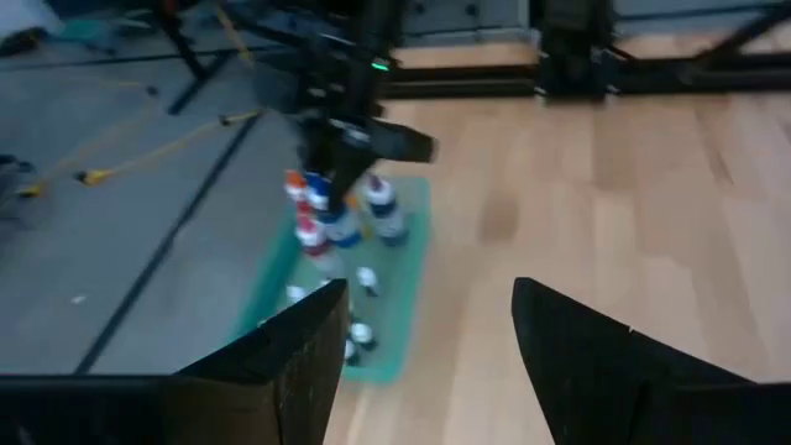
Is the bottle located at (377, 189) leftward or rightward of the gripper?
left
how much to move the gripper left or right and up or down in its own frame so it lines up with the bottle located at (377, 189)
Left: 3.6 centimetres and down: 6.4 centimetres.
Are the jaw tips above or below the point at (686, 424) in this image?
Above.
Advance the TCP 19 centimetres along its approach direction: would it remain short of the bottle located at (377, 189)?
Yes.
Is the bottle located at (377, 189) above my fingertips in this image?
Yes.
